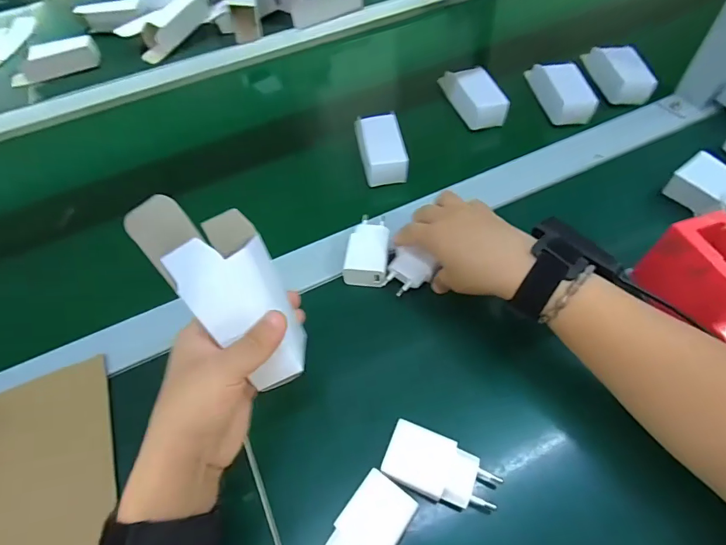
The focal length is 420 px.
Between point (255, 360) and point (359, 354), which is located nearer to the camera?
point (255, 360)

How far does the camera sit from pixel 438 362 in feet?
1.287

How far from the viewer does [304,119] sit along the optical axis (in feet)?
2.803

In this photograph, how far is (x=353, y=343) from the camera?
400 mm

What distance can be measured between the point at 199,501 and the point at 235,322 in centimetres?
10.1

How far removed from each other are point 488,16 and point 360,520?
0.889 m

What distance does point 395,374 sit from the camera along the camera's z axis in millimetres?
397

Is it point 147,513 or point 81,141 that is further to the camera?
point 81,141

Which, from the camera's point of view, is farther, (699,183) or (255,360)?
(699,183)

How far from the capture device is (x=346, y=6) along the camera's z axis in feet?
2.362

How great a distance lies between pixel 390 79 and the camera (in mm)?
822

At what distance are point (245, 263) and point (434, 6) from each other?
72.3 centimetres

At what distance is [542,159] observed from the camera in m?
0.522

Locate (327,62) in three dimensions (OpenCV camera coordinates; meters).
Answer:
(-0.069, -0.410, 0.814)

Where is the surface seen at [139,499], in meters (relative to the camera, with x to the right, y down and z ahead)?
(-0.117, 0.119, 0.218)

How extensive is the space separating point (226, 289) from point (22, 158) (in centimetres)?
91.2

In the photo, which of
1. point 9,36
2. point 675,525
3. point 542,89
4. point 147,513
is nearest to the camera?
point 147,513

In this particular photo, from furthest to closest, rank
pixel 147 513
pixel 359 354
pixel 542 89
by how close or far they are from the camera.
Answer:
pixel 542 89 → pixel 359 354 → pixel 147 513

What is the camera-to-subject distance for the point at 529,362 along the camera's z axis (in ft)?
1.180

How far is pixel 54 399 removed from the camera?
1.218 ft

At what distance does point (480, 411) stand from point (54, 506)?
36.6 centimetres

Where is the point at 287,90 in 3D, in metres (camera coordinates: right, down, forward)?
(-0.149, -0.362, 0.828)

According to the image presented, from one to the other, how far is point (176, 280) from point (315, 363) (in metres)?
0.186
